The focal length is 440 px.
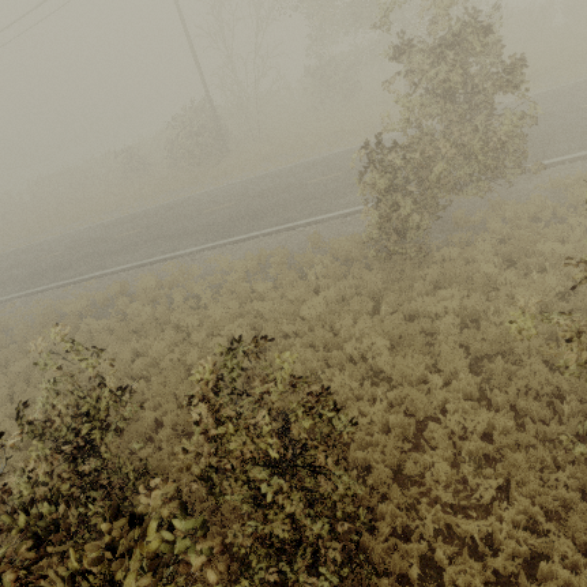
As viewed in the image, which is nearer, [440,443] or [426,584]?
[426,584]

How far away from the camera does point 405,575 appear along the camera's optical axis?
6.25m

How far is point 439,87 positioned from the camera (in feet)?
35.2

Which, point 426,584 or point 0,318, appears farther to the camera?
point 0,318

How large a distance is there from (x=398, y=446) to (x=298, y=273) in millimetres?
7058

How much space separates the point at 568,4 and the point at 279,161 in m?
20.5

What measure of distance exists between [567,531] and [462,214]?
29.4ft

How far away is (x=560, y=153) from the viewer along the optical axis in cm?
1502

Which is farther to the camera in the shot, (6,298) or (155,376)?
(6,298)

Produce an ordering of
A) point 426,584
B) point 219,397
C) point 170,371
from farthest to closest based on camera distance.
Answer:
1. point 170,371
2. point 426,584
3. point 219,397

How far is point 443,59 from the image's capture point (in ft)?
34.5

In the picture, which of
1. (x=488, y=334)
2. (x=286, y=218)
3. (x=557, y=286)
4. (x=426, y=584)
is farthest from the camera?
(x=286, y=218)

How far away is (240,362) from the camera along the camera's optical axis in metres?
4.76

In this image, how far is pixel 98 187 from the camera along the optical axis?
3395 centimetres

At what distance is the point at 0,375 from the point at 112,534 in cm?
1433

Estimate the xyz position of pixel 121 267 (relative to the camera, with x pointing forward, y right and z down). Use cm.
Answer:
(1810, -746, -110)

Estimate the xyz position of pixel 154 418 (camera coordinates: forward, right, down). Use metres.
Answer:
(10.21, -3.44, 3.09)

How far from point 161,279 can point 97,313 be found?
2.70 metres

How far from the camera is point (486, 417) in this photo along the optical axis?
7.58 m

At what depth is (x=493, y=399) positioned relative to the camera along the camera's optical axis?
815cm

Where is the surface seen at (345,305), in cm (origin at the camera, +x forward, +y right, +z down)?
(1164, 127, 35)

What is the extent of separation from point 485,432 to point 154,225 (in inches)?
692

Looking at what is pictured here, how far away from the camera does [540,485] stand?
22.7 feet
